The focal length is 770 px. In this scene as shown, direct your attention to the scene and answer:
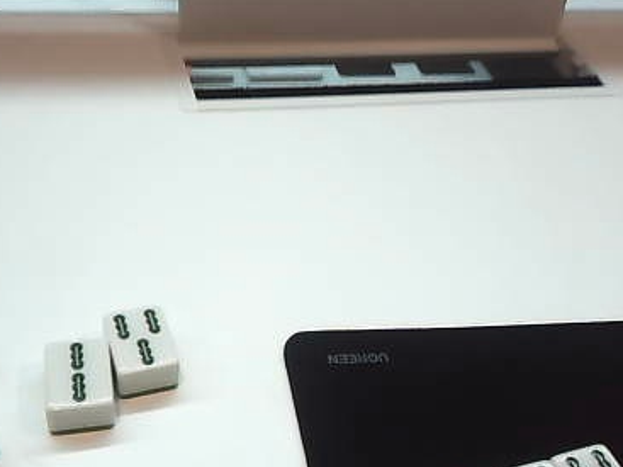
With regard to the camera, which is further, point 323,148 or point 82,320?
point 323,148

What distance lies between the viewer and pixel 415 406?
0.422 meters

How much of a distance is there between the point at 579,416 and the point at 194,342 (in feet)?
0.722

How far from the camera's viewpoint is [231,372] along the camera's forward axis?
422 millimetres

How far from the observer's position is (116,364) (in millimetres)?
387

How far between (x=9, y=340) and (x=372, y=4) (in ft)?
1.495

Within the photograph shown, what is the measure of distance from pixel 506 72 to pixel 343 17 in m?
0.157

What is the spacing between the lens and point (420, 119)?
2.134 ft

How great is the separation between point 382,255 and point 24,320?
0.231 m

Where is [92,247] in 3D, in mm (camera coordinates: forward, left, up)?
(478, 138, -8)

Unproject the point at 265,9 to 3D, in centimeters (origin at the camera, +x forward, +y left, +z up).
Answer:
(68.3, 4.0, 19.3)

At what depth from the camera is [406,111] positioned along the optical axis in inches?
25.86

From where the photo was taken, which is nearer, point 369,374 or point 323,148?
point 369,374

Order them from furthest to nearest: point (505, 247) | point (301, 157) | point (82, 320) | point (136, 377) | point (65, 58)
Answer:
point (65, 58) → point (301, 157) → point (505, 247) → point (82, 320) → point (136, 377)

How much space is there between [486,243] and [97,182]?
10.66 inches

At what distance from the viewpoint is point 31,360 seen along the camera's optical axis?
40.6 centimetres

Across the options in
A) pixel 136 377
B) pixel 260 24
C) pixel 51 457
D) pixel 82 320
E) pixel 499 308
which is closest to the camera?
pixel 51 457

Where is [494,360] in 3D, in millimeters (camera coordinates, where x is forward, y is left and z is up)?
(457, -107, -75)

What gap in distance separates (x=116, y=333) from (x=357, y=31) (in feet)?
1.394

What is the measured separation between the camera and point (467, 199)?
1.889 ft

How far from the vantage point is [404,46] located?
0.740 m

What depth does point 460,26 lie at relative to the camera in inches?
29.79

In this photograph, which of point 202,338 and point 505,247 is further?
point 505,247
